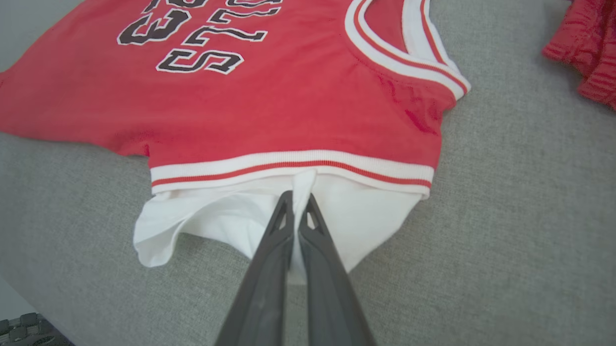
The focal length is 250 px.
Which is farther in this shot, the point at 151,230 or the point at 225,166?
the point at 225,166

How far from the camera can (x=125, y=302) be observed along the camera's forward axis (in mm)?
132

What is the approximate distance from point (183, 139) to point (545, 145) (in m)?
0.21

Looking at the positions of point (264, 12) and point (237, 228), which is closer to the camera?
point (237, 228)

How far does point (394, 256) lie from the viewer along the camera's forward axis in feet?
0.39

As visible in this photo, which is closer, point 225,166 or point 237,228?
point 237,228

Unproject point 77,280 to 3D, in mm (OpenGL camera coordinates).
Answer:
(-143, -67, -143)

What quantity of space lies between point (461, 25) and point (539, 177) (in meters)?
0.12

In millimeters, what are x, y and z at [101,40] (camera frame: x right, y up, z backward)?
(-201, 128, -224)

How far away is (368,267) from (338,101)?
96 mm

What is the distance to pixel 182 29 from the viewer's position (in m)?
0.20

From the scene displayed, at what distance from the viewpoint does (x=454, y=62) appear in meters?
0.16

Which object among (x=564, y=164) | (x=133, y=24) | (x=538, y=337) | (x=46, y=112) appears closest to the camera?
(x=538, y=337)

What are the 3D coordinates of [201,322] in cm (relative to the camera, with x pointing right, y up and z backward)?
(-5.4, -7.6, -12.1)

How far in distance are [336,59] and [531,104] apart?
0.401 feet

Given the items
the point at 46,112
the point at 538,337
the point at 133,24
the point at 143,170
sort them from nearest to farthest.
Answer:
the point at 538,337 → the point at 143,170 → the point at 46,112 → the point at 133,24

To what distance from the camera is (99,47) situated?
0.22m

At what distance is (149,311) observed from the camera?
0.13 m

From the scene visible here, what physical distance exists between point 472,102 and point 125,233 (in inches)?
8.95

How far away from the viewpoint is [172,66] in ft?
0.60

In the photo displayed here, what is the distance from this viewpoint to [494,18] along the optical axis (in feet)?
0.59

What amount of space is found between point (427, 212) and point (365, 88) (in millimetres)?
81

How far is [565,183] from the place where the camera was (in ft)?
0.40
